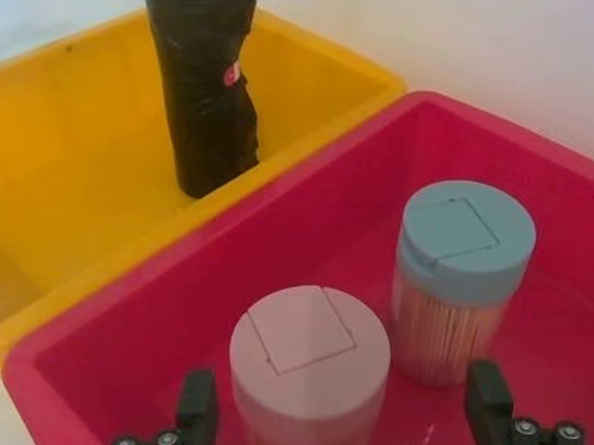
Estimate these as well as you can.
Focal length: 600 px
By my estimate, the surface at [97, 403] is 218 millimetres from the camera.
By my estimate, the surface at [196, 97] is 281 millimetres from the camera.
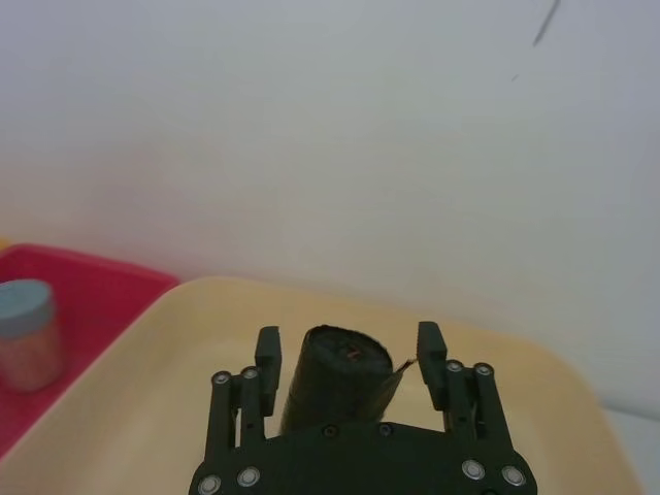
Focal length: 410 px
By my estimate, the surface at [468, 175] is 296 millimetres from the camera.
By my estimate, the surface at [627, 221] is 274 millimetres from the camera.
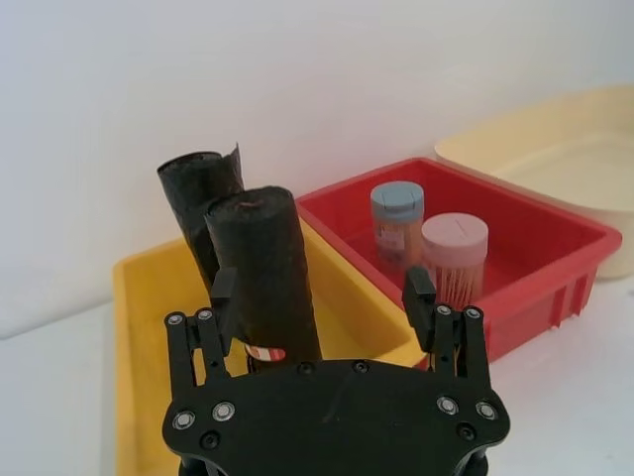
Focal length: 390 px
By my estimate, the yellow bin at [150, 328] is 349 millimetres from the camera.
By my estimate, the surface at [547, 85] is 576 millimetres from the camera.
